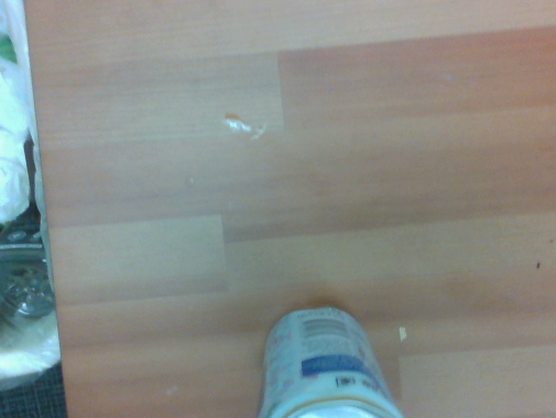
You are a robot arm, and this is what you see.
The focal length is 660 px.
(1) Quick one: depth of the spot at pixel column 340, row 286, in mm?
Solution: 389 mm
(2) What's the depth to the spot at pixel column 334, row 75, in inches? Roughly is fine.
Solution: 15 in
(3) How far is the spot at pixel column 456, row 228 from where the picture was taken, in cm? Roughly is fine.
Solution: 39 cm
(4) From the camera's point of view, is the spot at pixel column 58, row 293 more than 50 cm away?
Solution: no
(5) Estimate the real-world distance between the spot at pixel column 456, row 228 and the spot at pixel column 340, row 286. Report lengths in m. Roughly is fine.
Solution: 0.07 m
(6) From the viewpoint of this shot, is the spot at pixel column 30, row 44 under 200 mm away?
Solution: no
